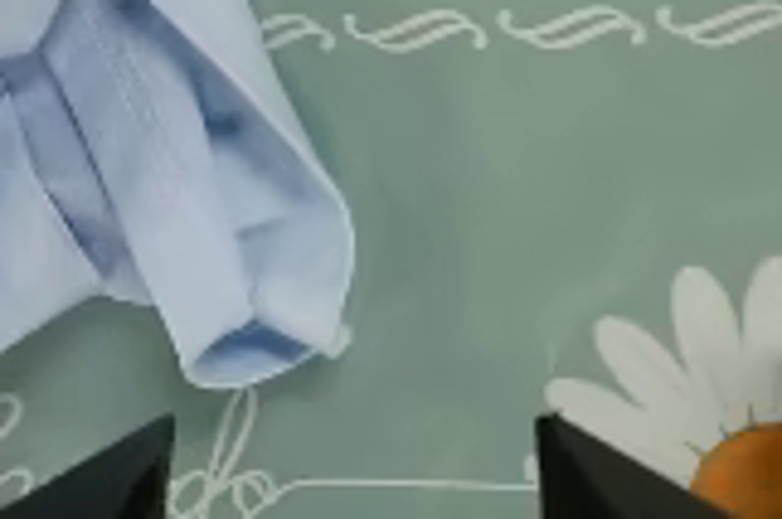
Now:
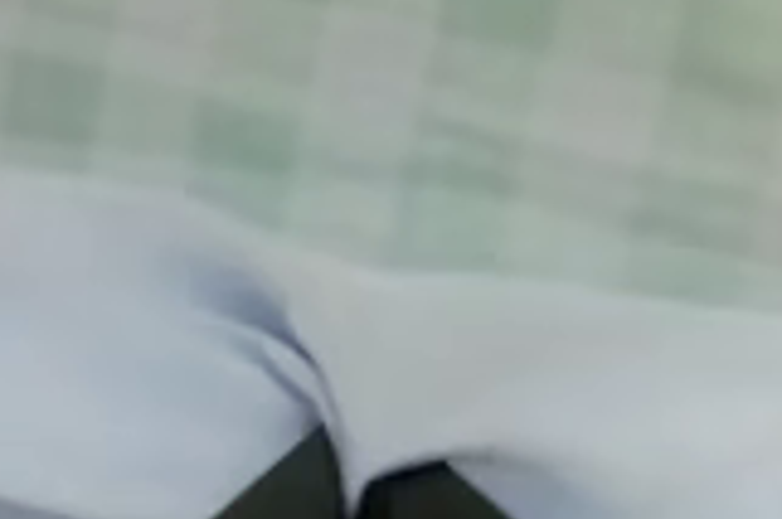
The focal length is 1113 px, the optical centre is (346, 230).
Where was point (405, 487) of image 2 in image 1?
on the gripper
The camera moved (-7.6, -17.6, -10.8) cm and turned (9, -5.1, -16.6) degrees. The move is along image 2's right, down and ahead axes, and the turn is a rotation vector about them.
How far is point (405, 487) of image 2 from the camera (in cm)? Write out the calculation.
Same point in image 1: it moves with the camera, so can't triangulate
Estimated depth ≈ 16.0 cm
